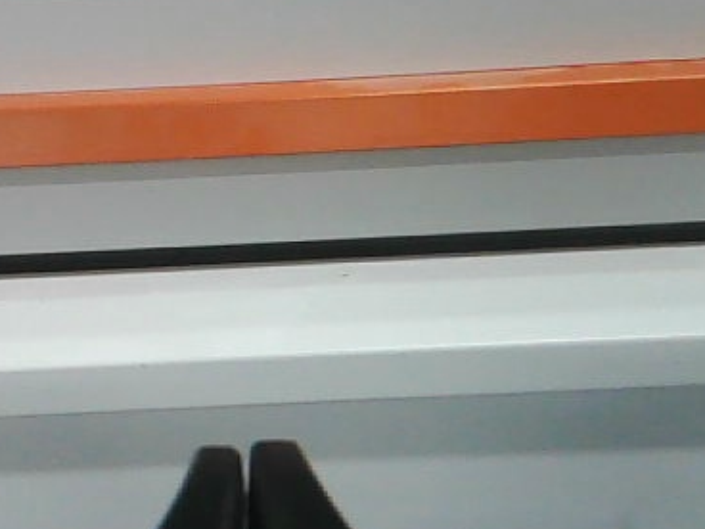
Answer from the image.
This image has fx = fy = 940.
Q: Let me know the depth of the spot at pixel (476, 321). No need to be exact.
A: 33 cm
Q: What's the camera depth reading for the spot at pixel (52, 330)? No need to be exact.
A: 32 cm
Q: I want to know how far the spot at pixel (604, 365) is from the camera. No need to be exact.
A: 33 cm
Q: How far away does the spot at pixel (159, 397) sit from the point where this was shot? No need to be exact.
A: 31 cm
